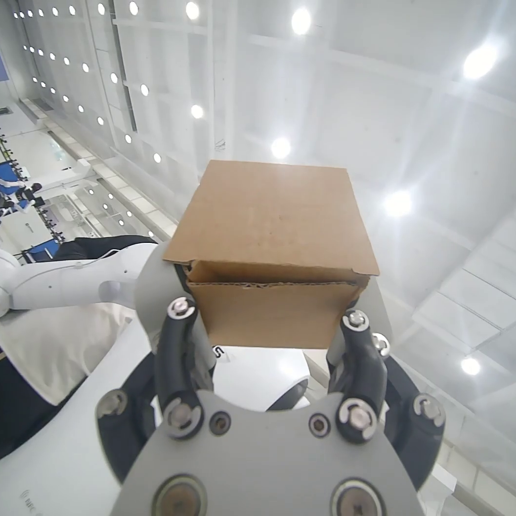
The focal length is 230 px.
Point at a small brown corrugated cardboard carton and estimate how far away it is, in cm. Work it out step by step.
Position in the image: (271, 244)
Opposite edges: (166, 250), (375, 259)
Size in the image = sqrt((375 - 166)^2 + (259 - 250)^2) = 209 px
Actual size: about 8.5 cm
Distance from the camera = focal length * actual size / size in the image = 230 * 8.5 / 209 = 9.4 cm
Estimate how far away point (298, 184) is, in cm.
12.5
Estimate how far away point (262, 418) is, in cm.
6.0
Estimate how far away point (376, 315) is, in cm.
9.6
